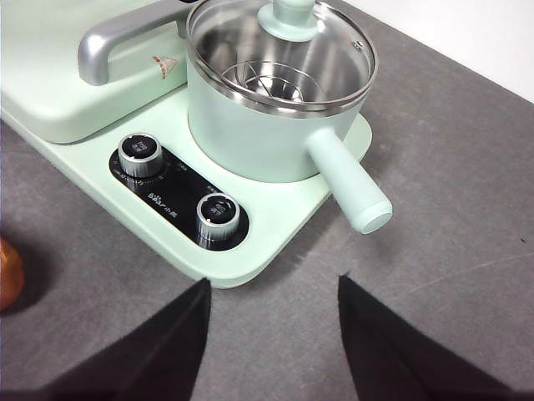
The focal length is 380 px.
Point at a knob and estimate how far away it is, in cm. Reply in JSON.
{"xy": [218, 210], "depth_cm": 28.7}
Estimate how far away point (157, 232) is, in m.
0.287
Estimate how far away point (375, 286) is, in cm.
35.8
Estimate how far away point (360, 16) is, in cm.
66.2
